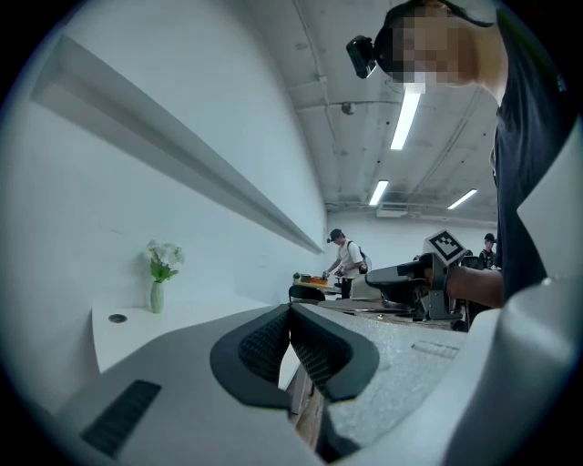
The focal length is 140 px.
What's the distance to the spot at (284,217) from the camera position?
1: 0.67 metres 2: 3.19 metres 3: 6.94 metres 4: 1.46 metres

4

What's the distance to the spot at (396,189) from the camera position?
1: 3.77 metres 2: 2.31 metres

1

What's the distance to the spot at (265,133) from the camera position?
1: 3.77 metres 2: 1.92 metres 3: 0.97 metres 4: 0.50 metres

3

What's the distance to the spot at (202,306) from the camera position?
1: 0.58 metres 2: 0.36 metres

1

